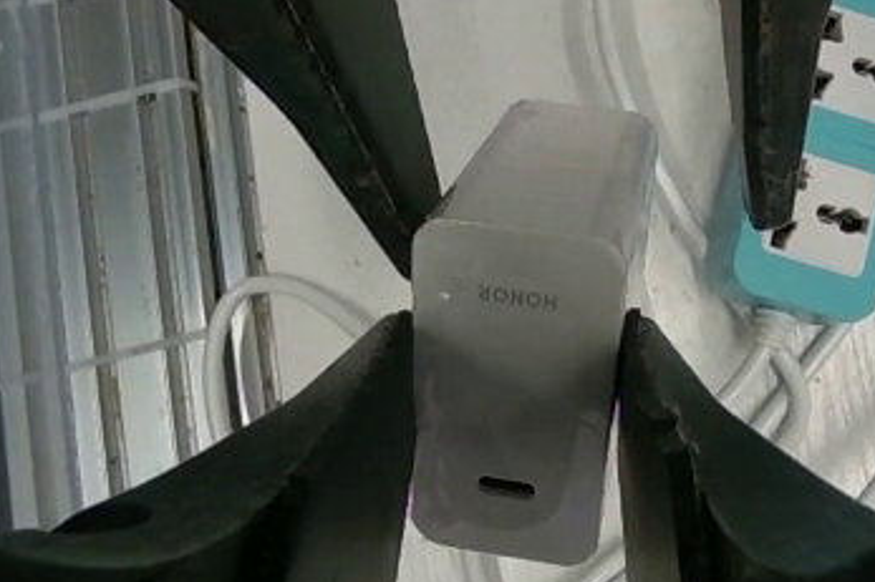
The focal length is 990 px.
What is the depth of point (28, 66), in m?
0.400
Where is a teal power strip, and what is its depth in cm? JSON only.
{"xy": [820, 265], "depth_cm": 30.8}
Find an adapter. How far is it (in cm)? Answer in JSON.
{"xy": [528, 253], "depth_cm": 13.1}
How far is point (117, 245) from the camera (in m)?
0.389
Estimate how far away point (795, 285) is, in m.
0.307
